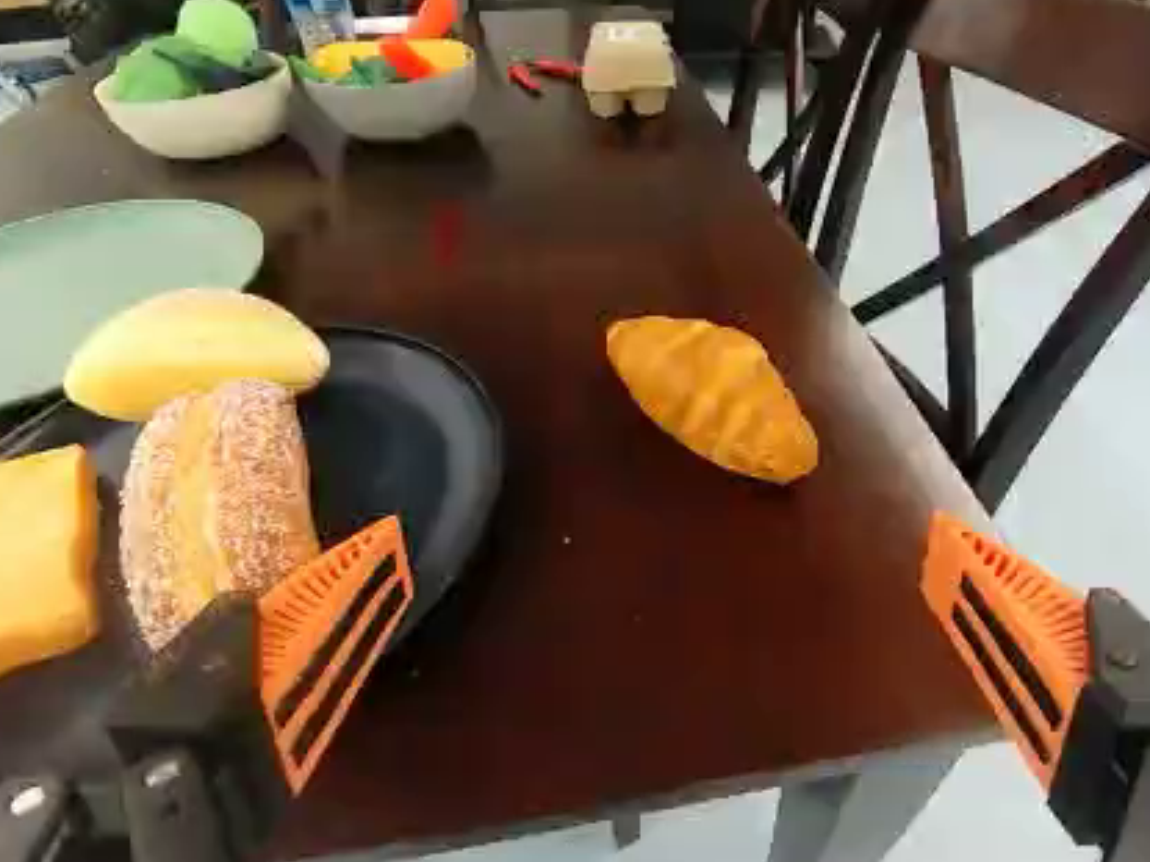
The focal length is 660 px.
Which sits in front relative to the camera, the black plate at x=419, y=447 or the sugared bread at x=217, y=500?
sugared bread
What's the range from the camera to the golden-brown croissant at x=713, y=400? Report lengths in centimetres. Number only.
31.7
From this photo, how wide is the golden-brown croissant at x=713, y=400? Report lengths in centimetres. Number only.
6.3
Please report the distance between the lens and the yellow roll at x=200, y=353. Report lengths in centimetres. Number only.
32.0
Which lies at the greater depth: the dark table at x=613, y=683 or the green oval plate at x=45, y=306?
green oval plate
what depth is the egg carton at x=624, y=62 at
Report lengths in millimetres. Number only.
680
